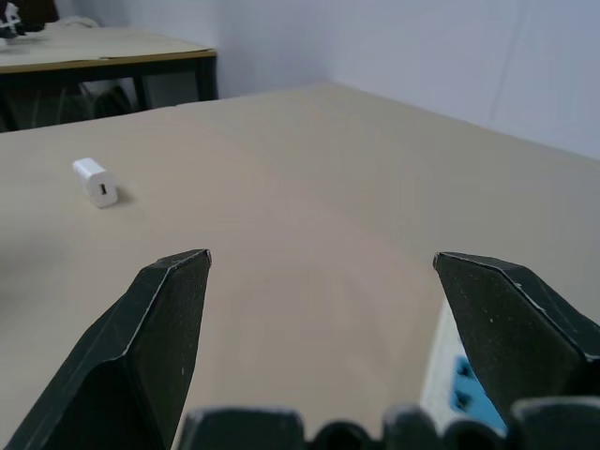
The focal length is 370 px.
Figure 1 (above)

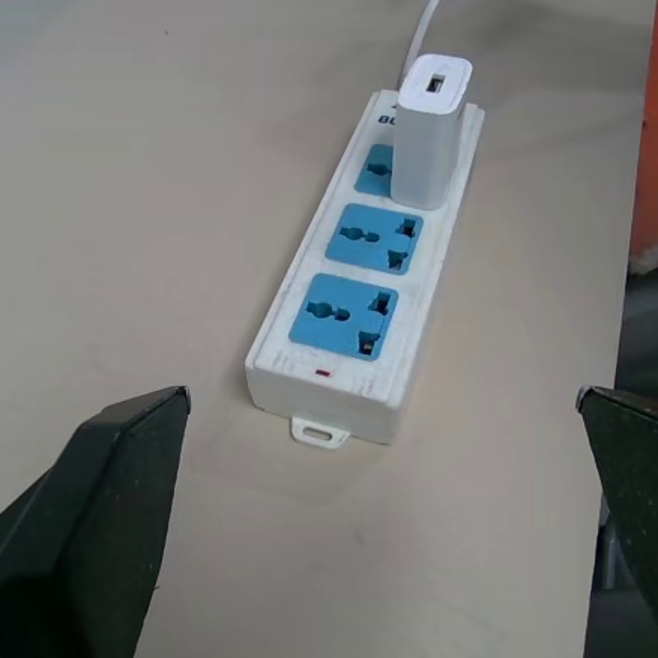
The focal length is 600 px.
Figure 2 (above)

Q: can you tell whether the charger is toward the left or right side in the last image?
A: right
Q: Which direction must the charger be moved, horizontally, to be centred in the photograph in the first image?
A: right
